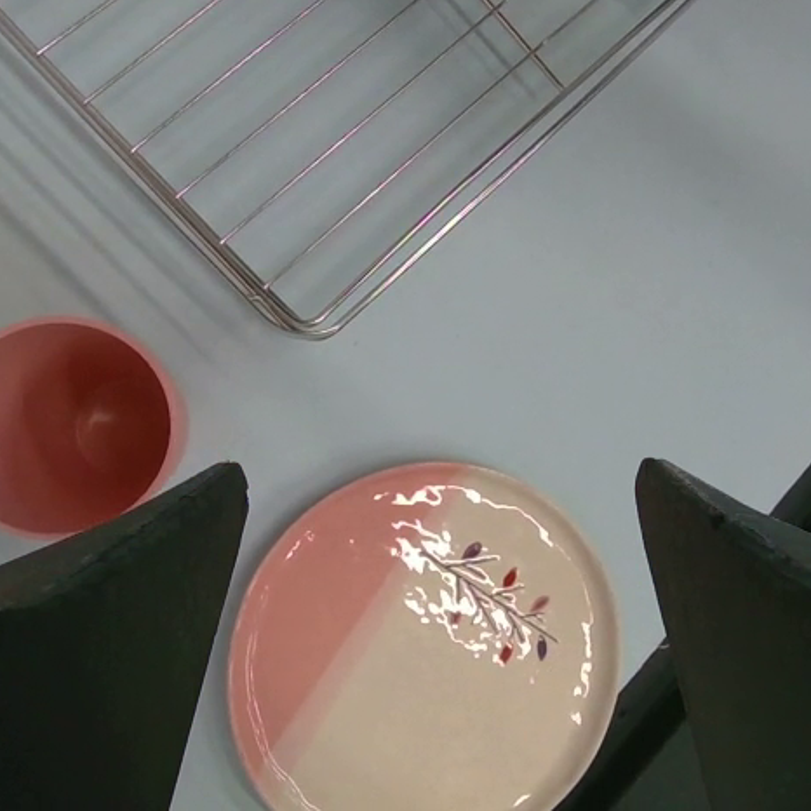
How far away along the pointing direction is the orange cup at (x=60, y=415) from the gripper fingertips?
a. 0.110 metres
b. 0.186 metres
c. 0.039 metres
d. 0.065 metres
a

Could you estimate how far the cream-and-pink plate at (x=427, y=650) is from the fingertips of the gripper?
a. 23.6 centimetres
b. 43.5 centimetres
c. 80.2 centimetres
a

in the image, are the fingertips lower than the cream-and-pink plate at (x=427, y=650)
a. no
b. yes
a

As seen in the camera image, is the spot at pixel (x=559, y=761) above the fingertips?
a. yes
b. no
b

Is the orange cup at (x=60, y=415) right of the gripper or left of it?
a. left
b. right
a

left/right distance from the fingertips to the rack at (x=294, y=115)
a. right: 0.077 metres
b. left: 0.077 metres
b

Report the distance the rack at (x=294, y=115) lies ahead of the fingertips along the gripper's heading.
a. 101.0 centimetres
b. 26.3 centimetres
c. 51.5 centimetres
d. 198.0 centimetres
b

